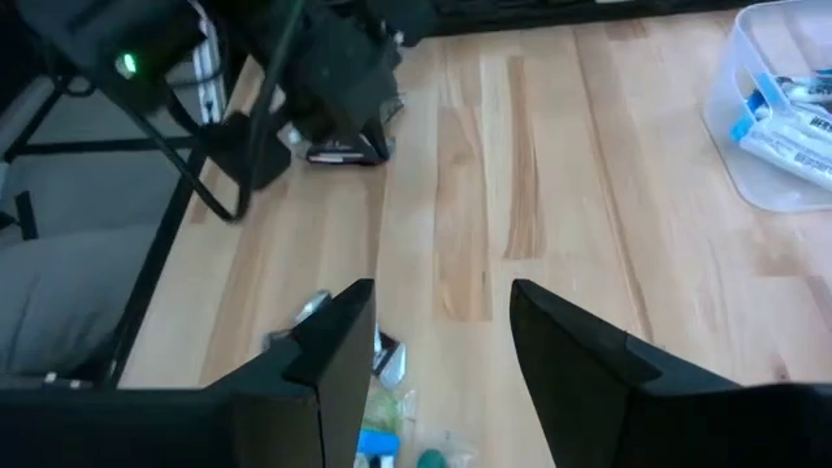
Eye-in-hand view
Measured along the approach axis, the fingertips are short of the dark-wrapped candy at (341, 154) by 28.9 centimetres.
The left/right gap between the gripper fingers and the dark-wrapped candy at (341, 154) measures 7.7 centimetres left.
